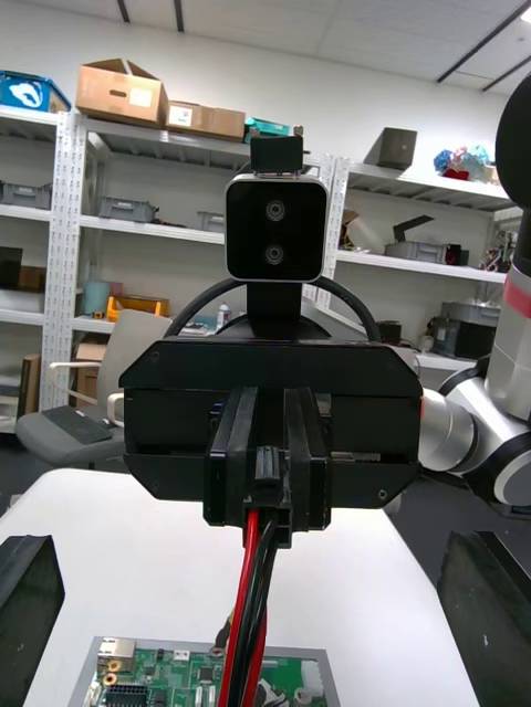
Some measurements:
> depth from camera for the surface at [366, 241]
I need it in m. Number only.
3.10
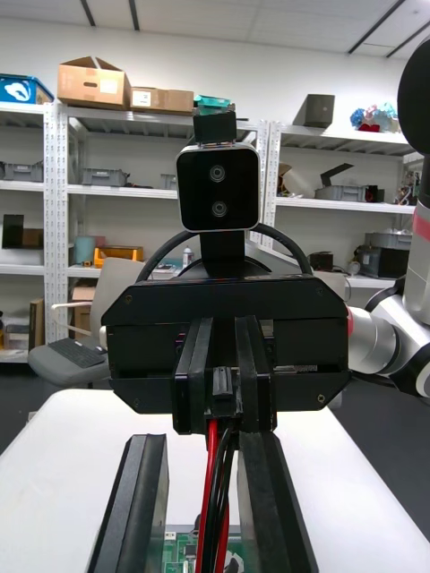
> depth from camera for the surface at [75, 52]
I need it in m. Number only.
2.85
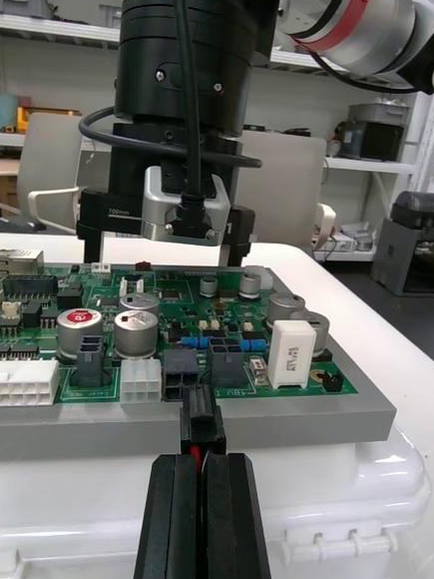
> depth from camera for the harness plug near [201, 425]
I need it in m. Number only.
0.11
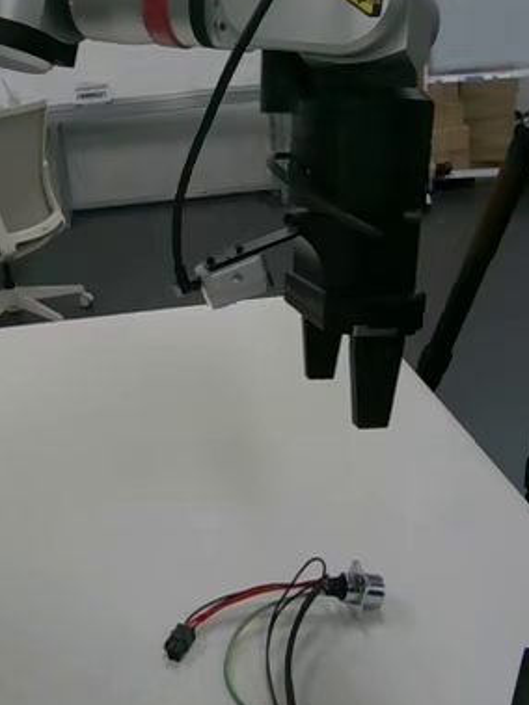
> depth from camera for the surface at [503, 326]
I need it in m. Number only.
3.02
